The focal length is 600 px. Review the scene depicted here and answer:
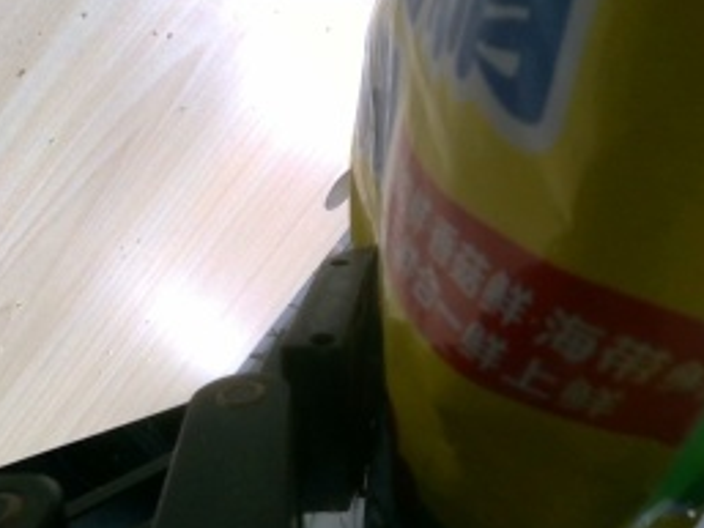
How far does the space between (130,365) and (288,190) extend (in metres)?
0.149

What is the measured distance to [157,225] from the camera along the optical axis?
1.094 feet

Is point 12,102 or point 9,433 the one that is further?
point 9,433

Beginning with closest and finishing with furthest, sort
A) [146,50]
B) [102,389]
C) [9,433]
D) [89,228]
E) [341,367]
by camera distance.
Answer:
[341,367] → [146,50] → [89,228] → [9,433] → [102,389]

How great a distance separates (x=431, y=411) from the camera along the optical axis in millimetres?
62

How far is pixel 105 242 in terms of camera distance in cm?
31.0

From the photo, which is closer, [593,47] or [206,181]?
[593,47]

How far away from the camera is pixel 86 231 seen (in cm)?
29.7

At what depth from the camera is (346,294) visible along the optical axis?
0.090 metres

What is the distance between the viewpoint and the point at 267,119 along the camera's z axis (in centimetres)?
35.2

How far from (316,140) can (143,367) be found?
0.613 ft

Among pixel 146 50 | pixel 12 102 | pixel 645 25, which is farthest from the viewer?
pixel 146 50

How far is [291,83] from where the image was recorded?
349 mm

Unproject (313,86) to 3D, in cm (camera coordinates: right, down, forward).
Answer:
(-2.2, -10.9, 36.7)

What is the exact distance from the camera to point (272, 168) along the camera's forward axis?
1.256ft

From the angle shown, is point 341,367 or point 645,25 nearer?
point 645,25

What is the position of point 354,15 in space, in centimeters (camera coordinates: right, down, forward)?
(0.2, -14.8, 35.3)

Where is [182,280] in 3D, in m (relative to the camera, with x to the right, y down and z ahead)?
(-0.101, 0.010, 0.379)

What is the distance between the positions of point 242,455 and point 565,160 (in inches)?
1.70

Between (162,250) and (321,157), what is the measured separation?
0.428 feet

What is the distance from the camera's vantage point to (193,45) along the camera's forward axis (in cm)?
27.6

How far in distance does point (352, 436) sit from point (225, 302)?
1.219ft

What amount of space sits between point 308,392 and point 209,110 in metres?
0.261
